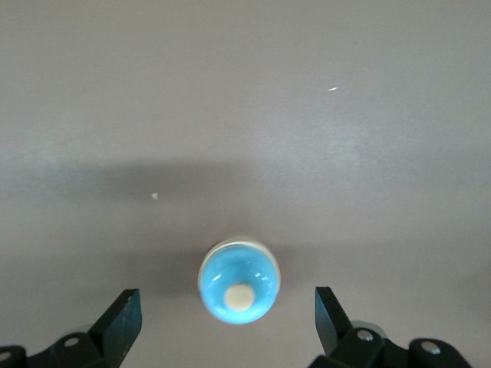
1. Grasp planning: width of the loose bell seen at (239,281)? Answer in cm. Round it.
6
